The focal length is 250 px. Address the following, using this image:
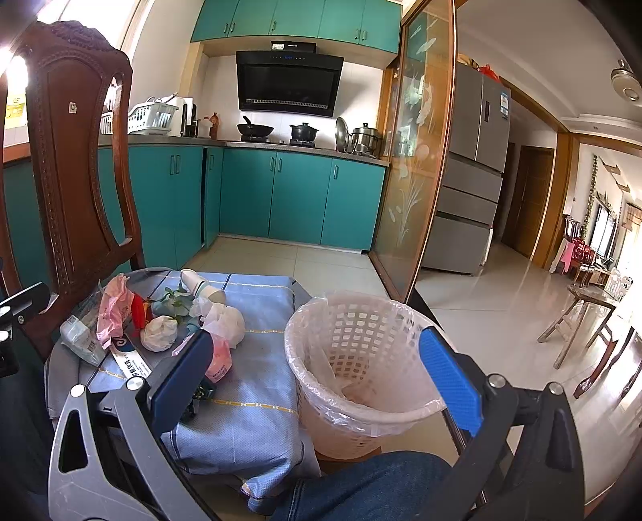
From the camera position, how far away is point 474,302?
1.535 meters

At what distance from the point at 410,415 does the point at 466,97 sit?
209.5 centimetres

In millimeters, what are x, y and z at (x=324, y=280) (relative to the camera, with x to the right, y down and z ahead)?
(39, 130, 1548)

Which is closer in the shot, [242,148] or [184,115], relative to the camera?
[184,115]

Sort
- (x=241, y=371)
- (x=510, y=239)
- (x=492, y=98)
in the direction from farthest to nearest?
(x=510, y=239)
(x=492, y=98)
(x=241, y=371)

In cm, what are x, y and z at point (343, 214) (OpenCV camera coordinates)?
(19.7, -35.1, 188.7)

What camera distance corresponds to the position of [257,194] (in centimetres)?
179.7

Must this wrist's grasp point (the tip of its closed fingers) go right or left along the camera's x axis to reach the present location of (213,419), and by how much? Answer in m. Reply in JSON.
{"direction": "left", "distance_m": 0.127}

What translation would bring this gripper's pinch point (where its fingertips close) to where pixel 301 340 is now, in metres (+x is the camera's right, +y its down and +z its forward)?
(-0.025, 0.080, 0.217)

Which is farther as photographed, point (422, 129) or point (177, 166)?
point (422, 129)

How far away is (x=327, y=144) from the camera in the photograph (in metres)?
2.078

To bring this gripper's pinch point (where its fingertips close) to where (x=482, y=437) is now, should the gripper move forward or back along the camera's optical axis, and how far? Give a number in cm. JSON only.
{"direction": "back", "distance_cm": 8.5}

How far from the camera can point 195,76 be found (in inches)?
59.64

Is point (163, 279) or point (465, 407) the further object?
point (163, 279)

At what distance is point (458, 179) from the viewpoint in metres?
1.620

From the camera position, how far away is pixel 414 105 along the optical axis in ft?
4.208

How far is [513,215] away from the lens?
347.5 centimetres

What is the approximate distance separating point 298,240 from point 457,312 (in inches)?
51.02

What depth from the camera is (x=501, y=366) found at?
938 millimetres

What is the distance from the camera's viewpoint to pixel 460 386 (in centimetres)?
7.1

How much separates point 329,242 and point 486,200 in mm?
1401

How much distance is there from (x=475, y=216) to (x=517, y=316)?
89.2 cm

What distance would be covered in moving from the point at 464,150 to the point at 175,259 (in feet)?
6.921

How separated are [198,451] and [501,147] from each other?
2407 mm

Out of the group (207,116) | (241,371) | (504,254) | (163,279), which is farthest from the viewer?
(504,254)

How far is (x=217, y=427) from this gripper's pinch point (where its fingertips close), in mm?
221

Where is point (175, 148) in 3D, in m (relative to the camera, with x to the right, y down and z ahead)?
(-0.702, -0.553, 0.981)
